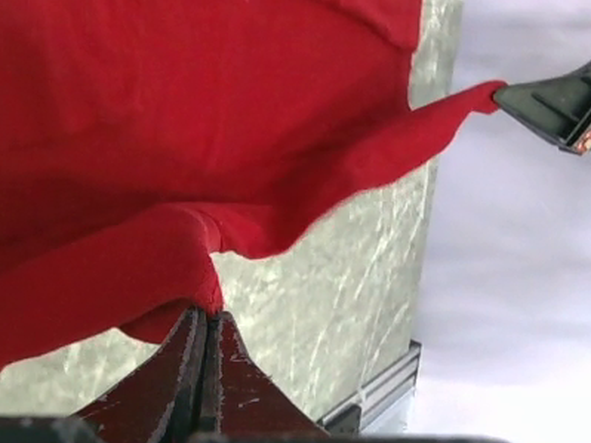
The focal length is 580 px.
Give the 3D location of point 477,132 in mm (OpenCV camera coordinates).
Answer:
(233, -114, 783)

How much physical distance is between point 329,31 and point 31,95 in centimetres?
29.0

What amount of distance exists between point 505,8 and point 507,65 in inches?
2.68

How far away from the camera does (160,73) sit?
0.360 meters

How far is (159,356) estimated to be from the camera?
10.4 centimetres

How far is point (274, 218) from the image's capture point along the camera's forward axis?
1.533 feet

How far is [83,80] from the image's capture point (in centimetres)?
31.2

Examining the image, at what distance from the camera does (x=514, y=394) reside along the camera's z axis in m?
0.835

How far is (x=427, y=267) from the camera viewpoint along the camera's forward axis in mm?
853

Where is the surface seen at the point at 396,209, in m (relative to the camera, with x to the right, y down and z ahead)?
(0.120, -0.013, 0.719)

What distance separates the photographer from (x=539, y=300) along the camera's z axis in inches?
30.79

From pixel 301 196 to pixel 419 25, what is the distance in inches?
10.55

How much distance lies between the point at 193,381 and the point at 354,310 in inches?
23.83

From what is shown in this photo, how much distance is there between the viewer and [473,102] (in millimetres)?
549

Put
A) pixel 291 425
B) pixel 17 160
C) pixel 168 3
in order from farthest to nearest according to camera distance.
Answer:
pixel 168 3, pixel 17 160, pixel 291 425

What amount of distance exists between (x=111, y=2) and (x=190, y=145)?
0.356 ft

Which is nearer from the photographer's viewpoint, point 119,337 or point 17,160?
point 17,160

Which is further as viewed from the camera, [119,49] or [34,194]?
[119,49]

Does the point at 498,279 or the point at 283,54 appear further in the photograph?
the point at 498,279

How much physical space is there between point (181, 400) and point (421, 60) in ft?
2.162

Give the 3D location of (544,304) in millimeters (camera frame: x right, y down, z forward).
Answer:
(320, 109, 780)

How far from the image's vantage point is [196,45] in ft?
1.254

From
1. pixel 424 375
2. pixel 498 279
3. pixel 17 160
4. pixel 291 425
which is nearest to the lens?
pixel 291 425
